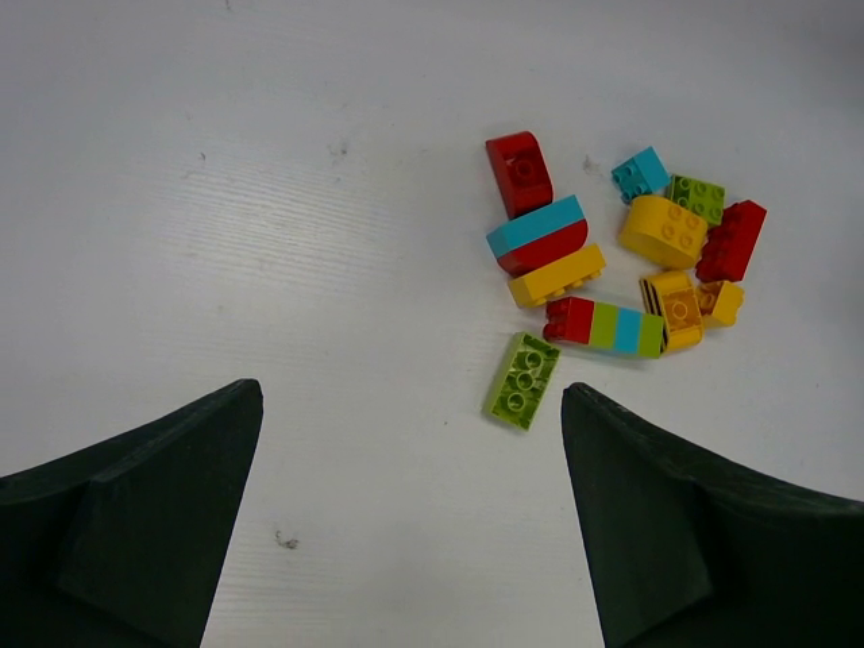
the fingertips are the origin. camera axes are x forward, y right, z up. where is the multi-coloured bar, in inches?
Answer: 8.8, 5.2, 0.8
